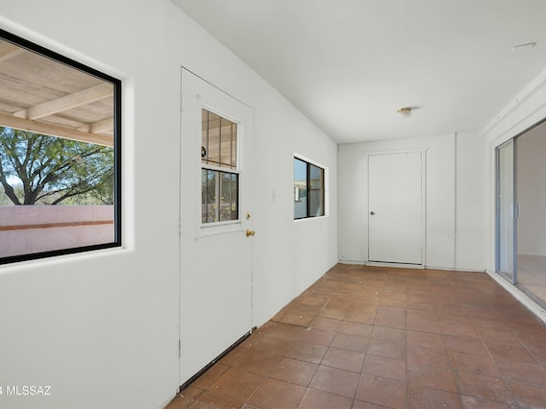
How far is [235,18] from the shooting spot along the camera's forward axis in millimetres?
2118

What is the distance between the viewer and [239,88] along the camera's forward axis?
2695 mm

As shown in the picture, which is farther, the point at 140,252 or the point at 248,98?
the point at 248,98

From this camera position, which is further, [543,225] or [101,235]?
[543,225]

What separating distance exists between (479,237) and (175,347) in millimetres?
5485

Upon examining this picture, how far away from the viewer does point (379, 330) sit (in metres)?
2.93

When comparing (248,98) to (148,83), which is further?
(248,98)

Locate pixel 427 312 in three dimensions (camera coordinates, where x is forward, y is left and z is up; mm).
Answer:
(3424, -1767, -1238)

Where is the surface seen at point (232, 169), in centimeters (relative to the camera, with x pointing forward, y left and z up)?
(262, 35, 31)

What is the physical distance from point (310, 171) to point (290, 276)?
187 cm

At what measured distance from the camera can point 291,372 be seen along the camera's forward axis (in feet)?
7.27

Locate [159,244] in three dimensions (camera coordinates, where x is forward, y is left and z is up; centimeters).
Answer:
(184, 70, -24)

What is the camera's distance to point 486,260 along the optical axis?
207 inches

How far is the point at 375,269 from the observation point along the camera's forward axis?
5.72 m

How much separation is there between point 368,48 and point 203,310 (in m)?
2.49

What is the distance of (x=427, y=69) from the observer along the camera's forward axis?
2.90 meters

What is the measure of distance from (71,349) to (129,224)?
0.64 meters

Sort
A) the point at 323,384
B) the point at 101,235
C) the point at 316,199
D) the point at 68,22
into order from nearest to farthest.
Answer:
the point at 68,22, the point at 101,235, the point at 323,384, the point at 316,199

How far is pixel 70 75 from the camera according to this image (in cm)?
147

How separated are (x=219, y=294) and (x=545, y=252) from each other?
689 centimetres

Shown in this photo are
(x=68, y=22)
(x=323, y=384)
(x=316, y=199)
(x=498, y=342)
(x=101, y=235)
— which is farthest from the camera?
(x=316, y=199)

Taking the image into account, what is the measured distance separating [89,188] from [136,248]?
0.40 metres

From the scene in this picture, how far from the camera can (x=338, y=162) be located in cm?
636
